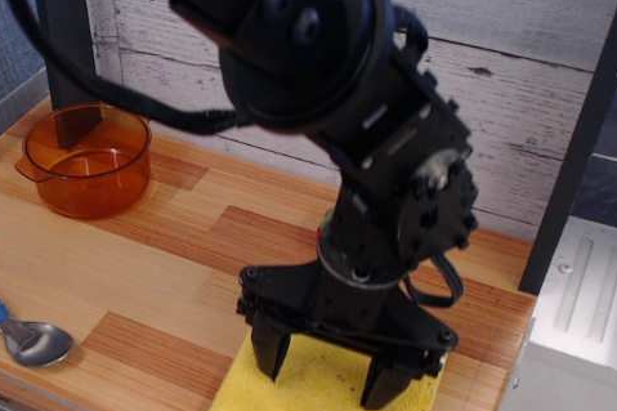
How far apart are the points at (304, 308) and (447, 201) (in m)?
0.10
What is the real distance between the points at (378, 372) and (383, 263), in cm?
8.6
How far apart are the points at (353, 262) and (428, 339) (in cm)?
6.5
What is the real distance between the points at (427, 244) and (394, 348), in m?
0.09
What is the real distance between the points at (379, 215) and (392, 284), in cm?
3.8
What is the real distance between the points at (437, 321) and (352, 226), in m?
0.08
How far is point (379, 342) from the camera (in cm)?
37.2
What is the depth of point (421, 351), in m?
0.37
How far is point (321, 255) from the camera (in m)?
0.32
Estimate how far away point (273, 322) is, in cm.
37.5
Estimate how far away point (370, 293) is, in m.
0.33
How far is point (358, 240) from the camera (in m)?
0.30
